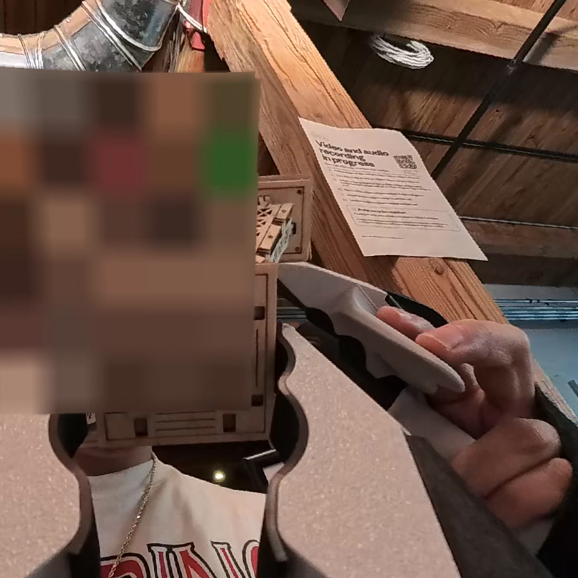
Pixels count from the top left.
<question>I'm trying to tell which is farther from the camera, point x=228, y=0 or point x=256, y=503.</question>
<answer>point x=228, y=0</answer>
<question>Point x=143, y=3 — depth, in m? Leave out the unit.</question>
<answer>1.62</answer>
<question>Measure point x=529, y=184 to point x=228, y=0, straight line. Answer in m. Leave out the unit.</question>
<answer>3.08</answer>
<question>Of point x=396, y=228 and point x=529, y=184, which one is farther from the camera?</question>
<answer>point x=529, y=184</answer>
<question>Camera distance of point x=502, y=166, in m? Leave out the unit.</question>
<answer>3.96</answer>
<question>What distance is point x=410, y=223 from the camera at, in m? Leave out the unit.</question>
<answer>1.09</answer>
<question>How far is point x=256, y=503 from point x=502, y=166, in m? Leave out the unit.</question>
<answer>3.90</answer>
